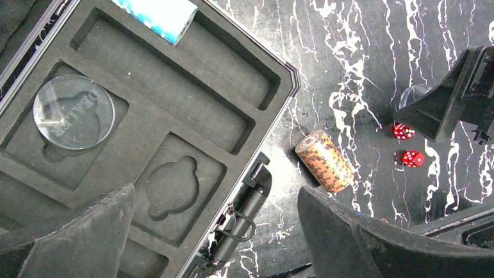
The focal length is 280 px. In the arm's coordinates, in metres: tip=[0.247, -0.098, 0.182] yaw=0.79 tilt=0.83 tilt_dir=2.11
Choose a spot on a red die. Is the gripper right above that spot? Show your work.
Red die: pixel (413, 157)
Going straight down, the gripper lands at: (181, 164)
Gap right in the picture ~ 0.321 m
Gap up in the picture ~ 0.000 m
Picture right, in the arm's axes = (cos(yaw), sin(yaw)) = (cos(0.79), sin(0.79)) = (0.704, 0.710)
Picture up, in the arm's axes = (-sin(yaw), cos(yaw)) = (-0.710, 0.704)
Move = gap right * picture right + gap up * picture up = 0.321 * (0.704, 0.710) + 0.000 * (-0.710, 0.704) = (0.226, 0.228) m
New position = tip + move = (0.247, -0.098) + (0.226, 0.228) = (0.473, 0.130) m
Length of the move = sqrt(0.226**2 + 0.228**2) = 0.321 m
Lined up (within 0.02 m)? 0.321 >= 0.02, so no
